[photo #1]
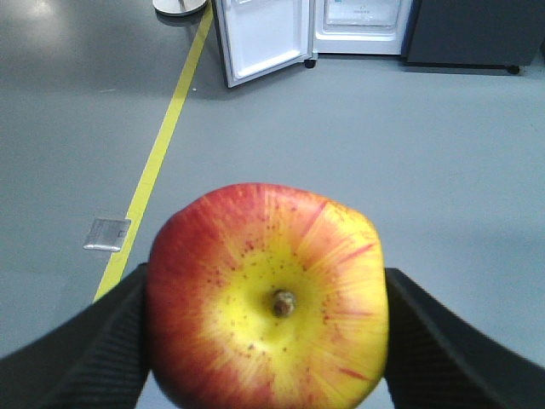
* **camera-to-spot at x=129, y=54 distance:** 1.9 meters
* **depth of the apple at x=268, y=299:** 0.1 meters
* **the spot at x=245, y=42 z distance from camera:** 1.5 meters
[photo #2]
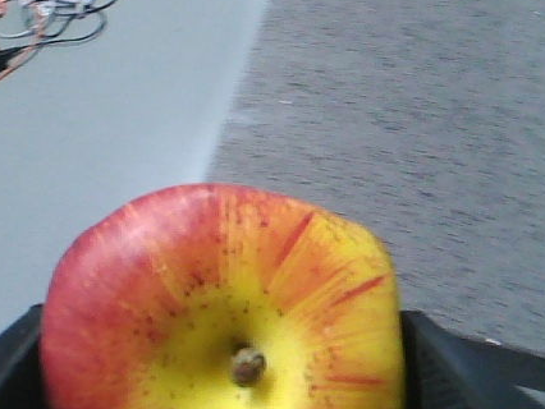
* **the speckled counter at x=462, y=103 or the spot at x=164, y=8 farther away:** the spot at x=164, y=8
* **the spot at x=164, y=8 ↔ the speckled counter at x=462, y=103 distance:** 1.6 meters
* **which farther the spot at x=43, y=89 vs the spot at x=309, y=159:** the spot at x=43, y=89
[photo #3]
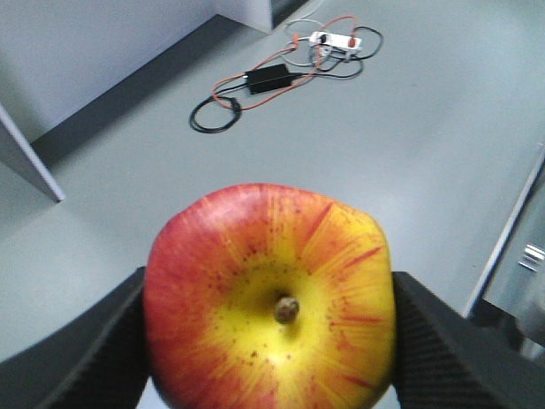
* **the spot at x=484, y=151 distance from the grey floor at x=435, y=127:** 0.2 meters
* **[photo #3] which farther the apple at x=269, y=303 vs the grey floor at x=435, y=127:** the grey floor
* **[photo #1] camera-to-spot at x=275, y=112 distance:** 1.6 meters
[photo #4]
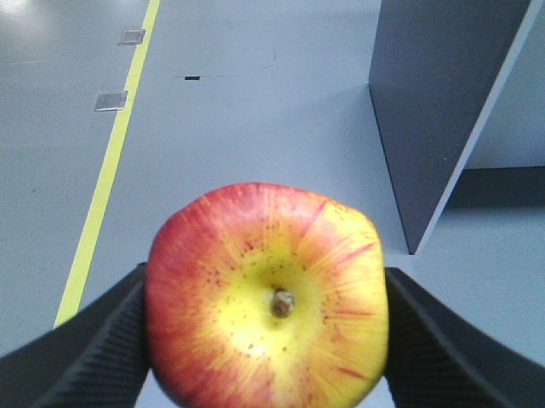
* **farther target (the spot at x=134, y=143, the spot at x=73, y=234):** the spot at x=134, y=143
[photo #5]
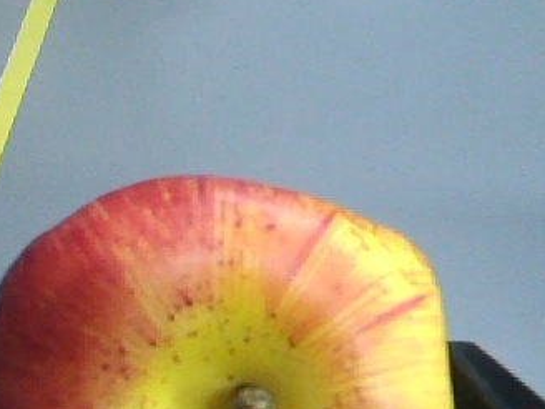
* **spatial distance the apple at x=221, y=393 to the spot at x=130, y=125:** 1.4 meters
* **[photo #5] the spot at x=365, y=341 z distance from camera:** 0.1 meters
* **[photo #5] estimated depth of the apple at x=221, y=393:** 0.1 meters
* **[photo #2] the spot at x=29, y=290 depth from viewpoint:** 1.3 meters
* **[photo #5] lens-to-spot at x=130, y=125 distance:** 1.5 meters
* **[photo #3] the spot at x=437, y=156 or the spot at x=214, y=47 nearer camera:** the spot at x=437, y=156
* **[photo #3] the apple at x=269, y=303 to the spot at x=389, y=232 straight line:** 1.3 meters
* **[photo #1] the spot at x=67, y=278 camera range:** 1.2 meters
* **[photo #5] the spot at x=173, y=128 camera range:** 1.5 meters
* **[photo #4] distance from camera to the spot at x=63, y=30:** 2.0 meters
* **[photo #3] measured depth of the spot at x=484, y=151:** 1.5 meters
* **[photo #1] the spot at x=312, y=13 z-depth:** 1.6 meters
